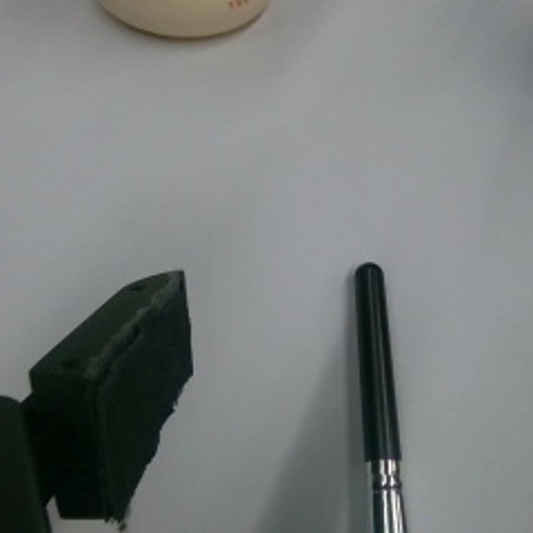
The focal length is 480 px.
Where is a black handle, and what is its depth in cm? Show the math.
Position in the image: (378, 411)
Endpoints: (370, 263), (383, 458)
Size in pixels = √((383 - 370)² + (458 - 263)²) = 195 px
True size ≈ 7.1 cm
Distance from the camera = focal length · true size / size in pixels = 480 · 7.1 / 195 = 17.5 cm
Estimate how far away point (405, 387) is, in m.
0.177
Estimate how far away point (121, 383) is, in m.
0.071
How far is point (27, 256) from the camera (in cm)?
18.7
